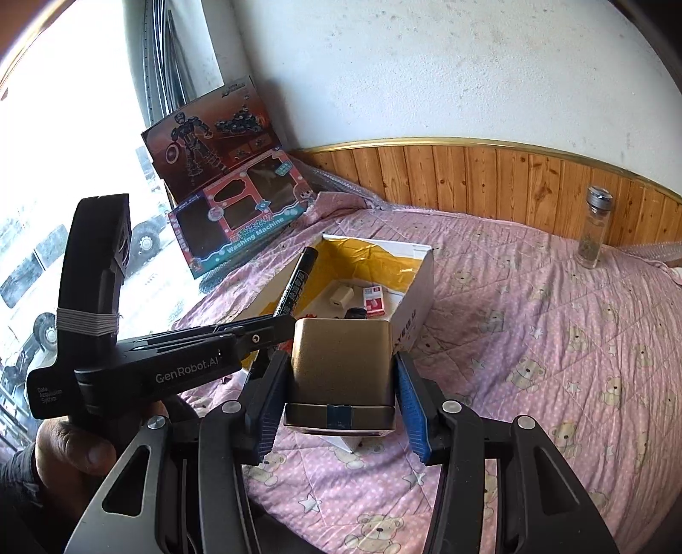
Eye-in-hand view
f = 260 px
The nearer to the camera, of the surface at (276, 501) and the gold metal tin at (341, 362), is the gold metal tin at (341, 362).
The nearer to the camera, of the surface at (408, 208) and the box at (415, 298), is the box at (415, 298).
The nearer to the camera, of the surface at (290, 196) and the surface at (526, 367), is the surface at (526, 367).
